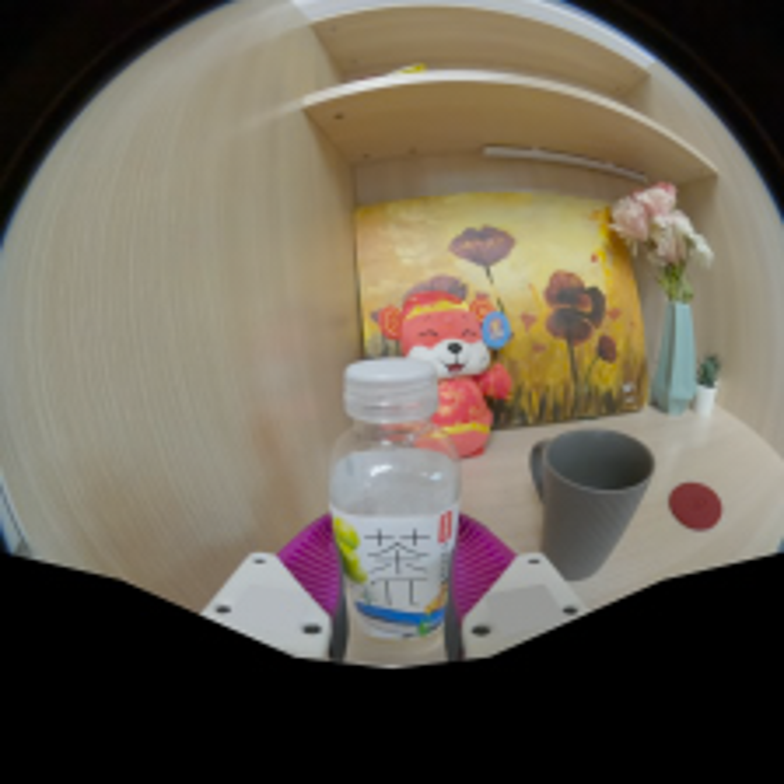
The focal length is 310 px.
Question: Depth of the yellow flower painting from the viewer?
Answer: The distance between the lens and the yellow flower painting is 0.420 m.

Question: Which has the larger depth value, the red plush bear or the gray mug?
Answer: Given the red plush bear and the gray mug, the farther one from the lens is the red plush bear.

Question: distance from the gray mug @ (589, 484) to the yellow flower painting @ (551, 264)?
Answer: The actual distance between the gray mug @ (589, 484) and the yellow flower painting @ (551, 264) is close to 0.364 m.

